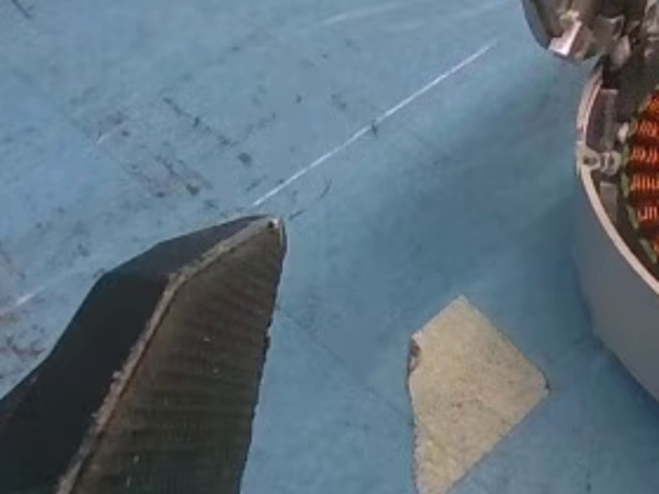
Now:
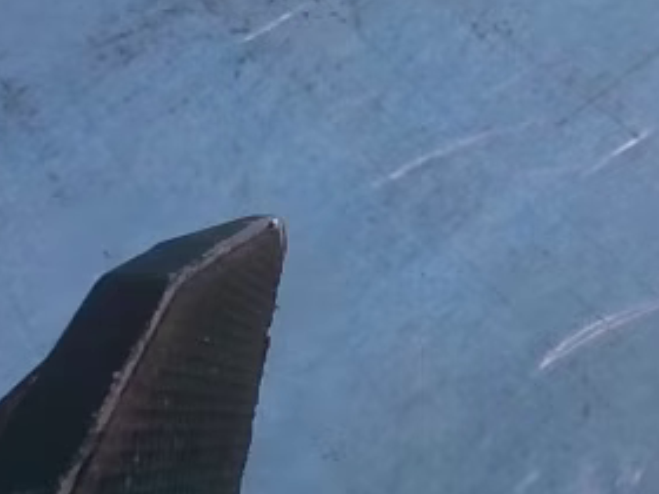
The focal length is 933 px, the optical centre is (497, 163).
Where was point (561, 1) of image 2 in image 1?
hidden
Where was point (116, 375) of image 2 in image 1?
on the gripper
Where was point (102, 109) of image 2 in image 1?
out of view
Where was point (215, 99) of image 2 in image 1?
out of view
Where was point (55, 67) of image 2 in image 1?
out of view
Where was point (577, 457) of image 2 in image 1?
out of view
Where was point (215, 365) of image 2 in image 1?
on the gripper
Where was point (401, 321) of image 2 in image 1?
out of view
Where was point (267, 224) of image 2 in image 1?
on the gripper
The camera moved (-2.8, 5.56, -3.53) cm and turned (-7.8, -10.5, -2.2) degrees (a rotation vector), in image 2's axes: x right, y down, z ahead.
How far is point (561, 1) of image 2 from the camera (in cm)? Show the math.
In image 1: hidden, so can't triangulate
Depth by eye ≈ 19.0 cm
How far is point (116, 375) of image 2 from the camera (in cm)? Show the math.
In image 1: it moves with the camera, so can't triangulate
Depth by eye ≈ 6.9 cm
